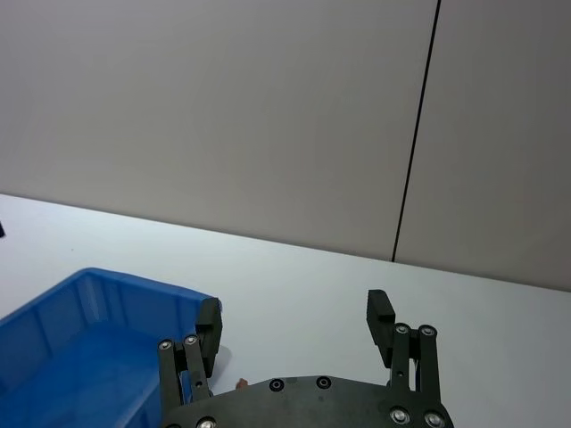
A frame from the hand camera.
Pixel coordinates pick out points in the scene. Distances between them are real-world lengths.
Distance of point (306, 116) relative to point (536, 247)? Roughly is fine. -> The real-world distance between point (536, 247) and point (306, 116) is approximately 386 millimetres.
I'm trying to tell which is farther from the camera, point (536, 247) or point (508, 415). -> Out of point (536, 247) and point (508, 415), the one further from the camera is point (536, 247).
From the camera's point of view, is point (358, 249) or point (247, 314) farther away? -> Comparing point (358, 249) and point (247, 314), the more distant object is point (358, 249).
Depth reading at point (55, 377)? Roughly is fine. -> The distance from the camera to point (55, 377) is 340 millimetres.
